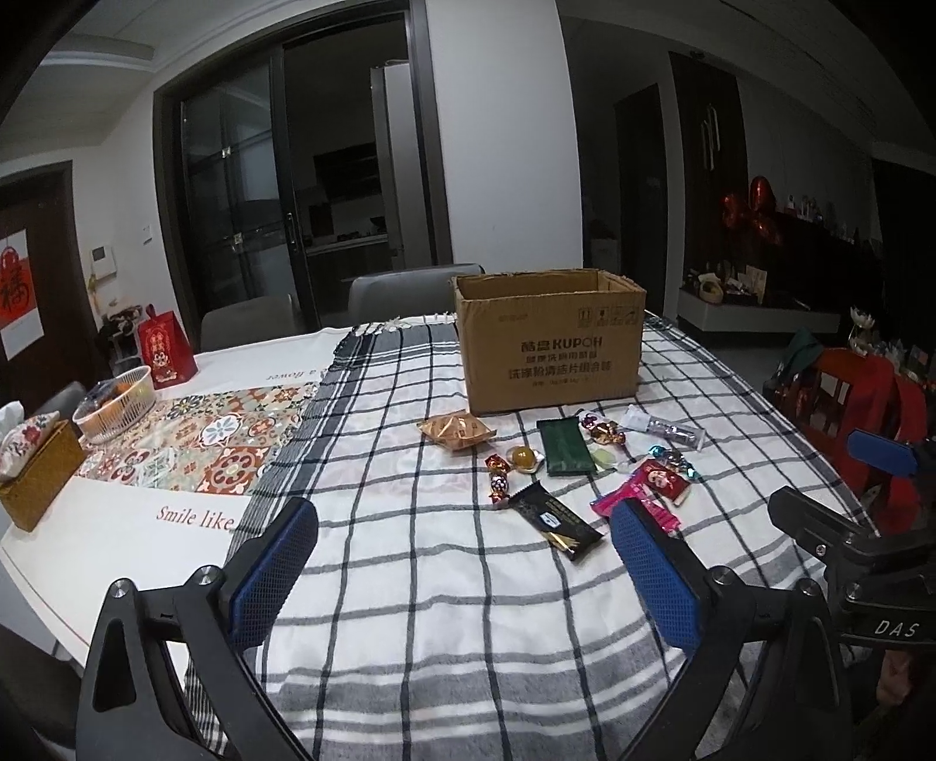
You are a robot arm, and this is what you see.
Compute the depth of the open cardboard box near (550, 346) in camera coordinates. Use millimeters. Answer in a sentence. The open cardboard box near (550, 346) lies at roughly 419 millimeters from the camera.
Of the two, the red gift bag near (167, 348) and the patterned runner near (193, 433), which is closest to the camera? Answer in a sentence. Between the patterned runner near (193, 433) and the red gift bag near (167, 348), the nearer to the camera turns out to be the patterned runner.
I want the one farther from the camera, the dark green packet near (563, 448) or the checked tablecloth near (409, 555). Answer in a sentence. Ranking the dark green packet near (563, 448) and the checked tablecloth near (409, 555) by depth, the farther comes out as the dark green packet.
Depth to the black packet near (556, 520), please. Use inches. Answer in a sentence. Measured from the camera, the black packet near (556, 520) is 11.6 inches away.
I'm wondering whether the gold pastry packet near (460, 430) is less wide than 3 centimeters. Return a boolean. False
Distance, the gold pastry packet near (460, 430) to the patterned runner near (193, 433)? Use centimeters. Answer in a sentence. Measured in 3D, the distance from the gold pastry packet near (460, 430) to the patterned runner near (193, 433) is 47.7 centimeters.
